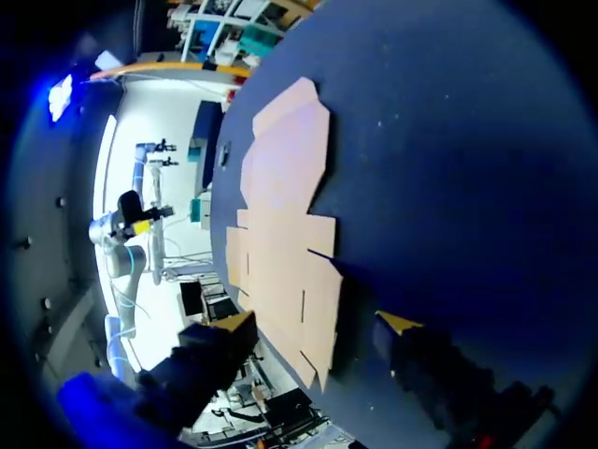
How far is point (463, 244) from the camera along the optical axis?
0.091 metres

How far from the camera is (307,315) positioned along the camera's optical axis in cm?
21.9

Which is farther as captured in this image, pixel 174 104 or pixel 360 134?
pixel 174 104

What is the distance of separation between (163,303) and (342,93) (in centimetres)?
363.0

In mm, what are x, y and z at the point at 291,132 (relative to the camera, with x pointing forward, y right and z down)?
(231, -29, -143)

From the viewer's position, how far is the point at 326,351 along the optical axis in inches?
7.17

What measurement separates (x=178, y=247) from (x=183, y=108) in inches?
92.78

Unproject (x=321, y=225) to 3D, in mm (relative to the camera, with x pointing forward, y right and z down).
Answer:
(192, 9, -14)

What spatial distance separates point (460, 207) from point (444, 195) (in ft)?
0.043

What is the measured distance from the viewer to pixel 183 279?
5.529 feet

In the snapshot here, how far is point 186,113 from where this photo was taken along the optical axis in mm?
2225

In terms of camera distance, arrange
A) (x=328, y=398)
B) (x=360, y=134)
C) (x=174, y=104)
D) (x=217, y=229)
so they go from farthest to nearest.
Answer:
(x=174, y=104)
(x=217, y=229)
(x=328, y=398)
(x=360, y=134)

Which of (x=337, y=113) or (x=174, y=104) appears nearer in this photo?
(x=337, y=113)

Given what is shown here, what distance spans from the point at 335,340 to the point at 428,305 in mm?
109

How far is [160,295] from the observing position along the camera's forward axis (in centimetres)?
241.6

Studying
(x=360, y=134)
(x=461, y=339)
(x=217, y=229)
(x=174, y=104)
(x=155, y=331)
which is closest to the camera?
(x=461, y=339)

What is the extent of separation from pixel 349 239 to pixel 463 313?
0.360ft

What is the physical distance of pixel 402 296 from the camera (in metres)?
0.127

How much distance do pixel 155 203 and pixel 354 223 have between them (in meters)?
2.487

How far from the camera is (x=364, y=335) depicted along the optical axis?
0.154 meters

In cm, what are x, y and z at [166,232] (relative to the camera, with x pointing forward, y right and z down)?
(245.4, -229.9, -12.4)

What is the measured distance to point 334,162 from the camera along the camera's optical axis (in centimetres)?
17.5

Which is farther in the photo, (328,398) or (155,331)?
(155,331)
